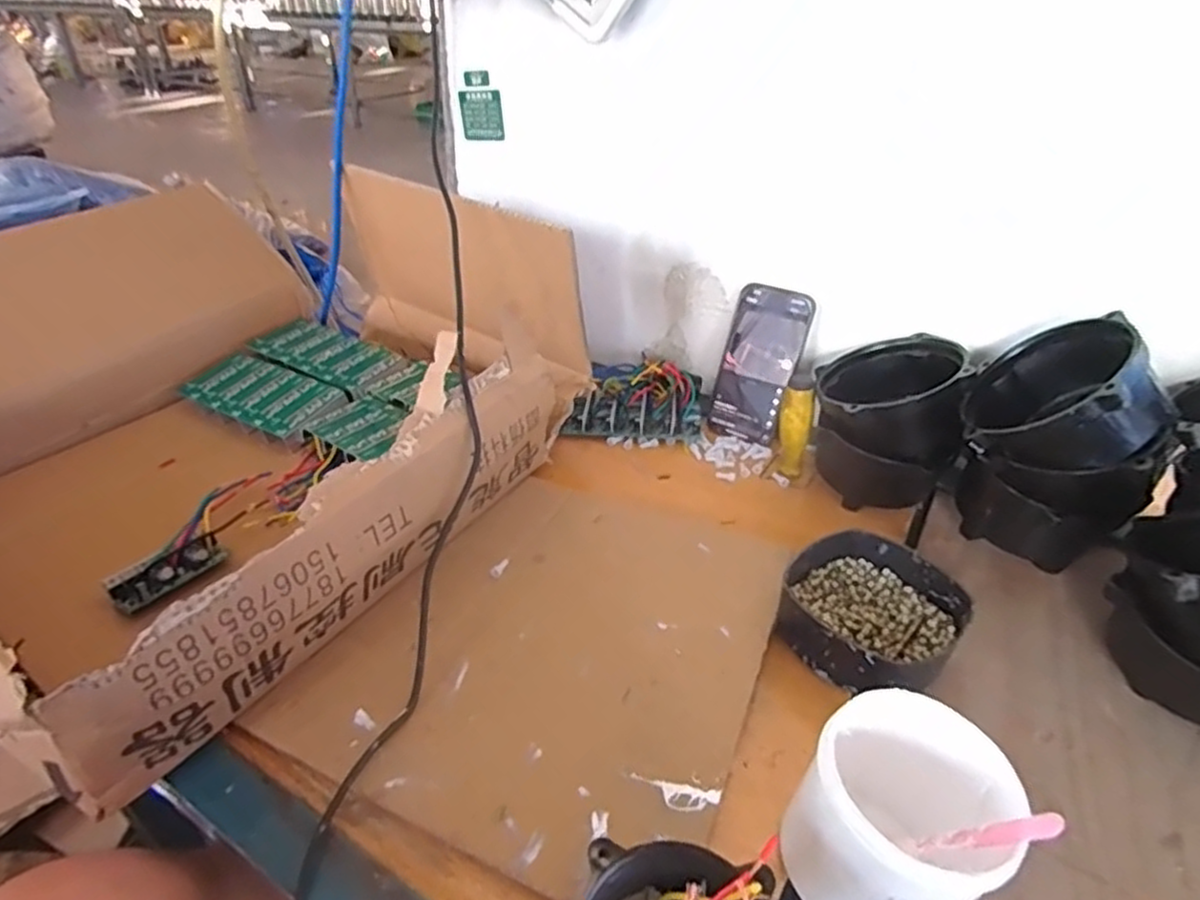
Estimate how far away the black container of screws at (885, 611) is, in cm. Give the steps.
Edges: (786, 567), (950, 658)
Physical size parallel to the image plane ≈ 14.4 cm
Apparent size = sqrt((950 - 786)^2 + (658 - 567)^2) = 188 px
Focal length ≈ 690 px
Distance = focal length * physical size / apparent size = 690 * 14.4 / 188 = 52.9 cm
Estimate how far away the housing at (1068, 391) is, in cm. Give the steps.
Edges: (961, 407), (1174, 407)
Physical size parallel to the image plane ≈ 17.1 cm
Apparent size = 1174 - 961 = 213 px
Distance = focal length * physical size / apparent size = 690 * 17.1 / 213 = 55.4 cm
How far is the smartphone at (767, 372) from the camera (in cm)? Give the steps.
Edges: (782, 288), (738, 437)
Physical size parallel to the image plane ≈ 16.6 cm
Apparent size = sqrt((782 - 738)^2 + (437 - 288)^2) = 155 px
Distance = focal length * physical size / apparent size = 690 * 16.6 / 155 = 73.9 cm
